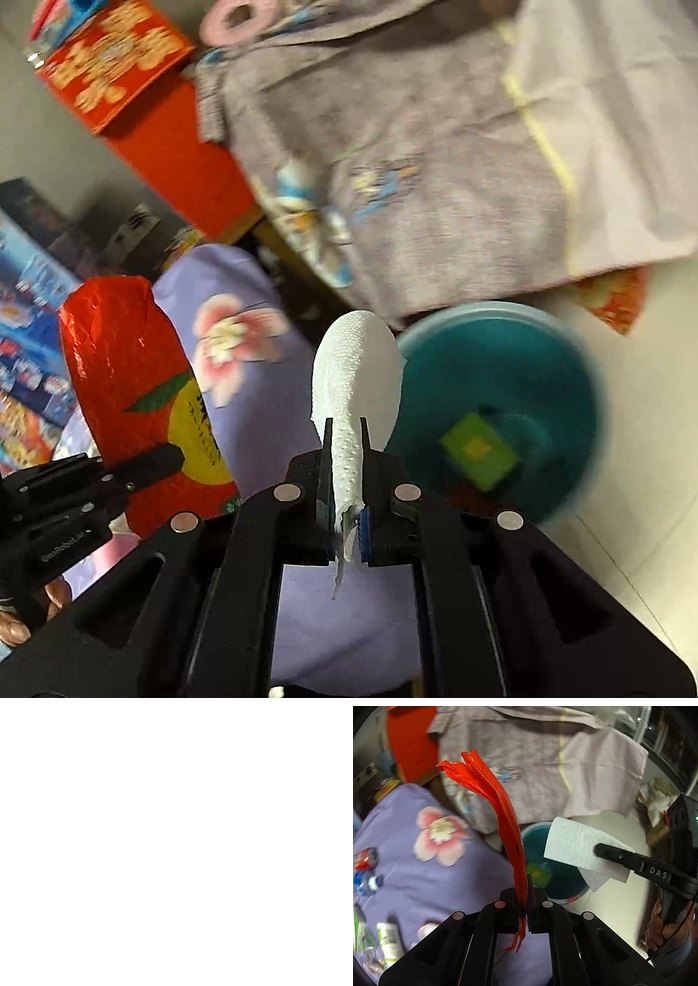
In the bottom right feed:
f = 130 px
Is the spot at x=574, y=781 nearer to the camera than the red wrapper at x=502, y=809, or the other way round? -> the red wrapper at x=502, y=809
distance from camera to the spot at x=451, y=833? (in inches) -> about 9.2 inches
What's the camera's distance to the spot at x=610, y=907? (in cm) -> about 66.4 centimetres
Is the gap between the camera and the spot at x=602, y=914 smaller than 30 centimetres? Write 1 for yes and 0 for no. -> 0
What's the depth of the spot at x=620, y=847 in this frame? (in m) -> about 0.137 metres
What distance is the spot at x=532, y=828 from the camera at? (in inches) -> about 14.3 inches
